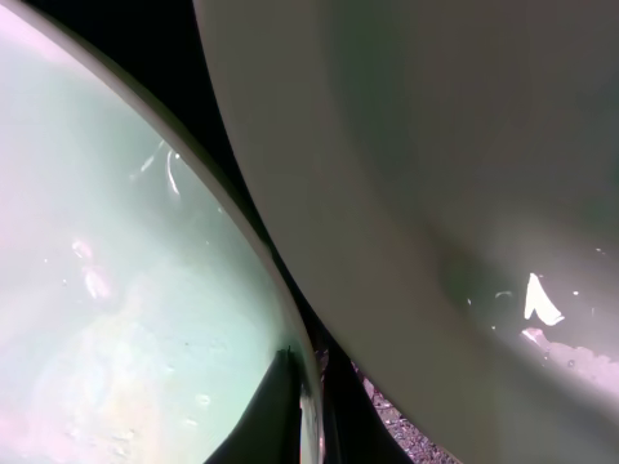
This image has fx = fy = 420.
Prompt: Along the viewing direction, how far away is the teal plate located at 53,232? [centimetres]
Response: 9.4cm

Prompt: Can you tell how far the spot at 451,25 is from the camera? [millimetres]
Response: 62mm

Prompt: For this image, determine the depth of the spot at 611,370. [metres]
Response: 0.083m

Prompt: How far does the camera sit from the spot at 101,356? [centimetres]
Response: 11.0cm

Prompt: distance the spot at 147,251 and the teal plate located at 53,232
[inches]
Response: 0.9in

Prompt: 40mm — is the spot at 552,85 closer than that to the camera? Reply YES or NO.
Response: NO

